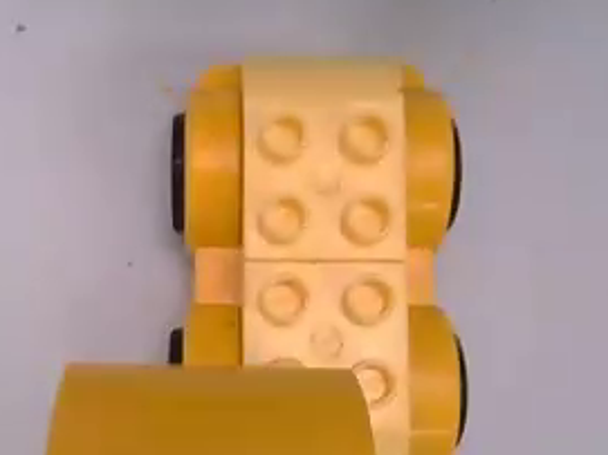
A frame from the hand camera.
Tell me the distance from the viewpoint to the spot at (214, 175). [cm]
18.1 centimetres
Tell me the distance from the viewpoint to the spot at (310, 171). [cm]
17.5 centimetres
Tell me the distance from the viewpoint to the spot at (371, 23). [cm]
22.7 centimetres
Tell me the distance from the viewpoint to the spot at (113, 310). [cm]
20.3 centimetres
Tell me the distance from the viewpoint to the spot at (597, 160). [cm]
22.6 centimetres
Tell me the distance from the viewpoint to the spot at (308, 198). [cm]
17.3 centimetres
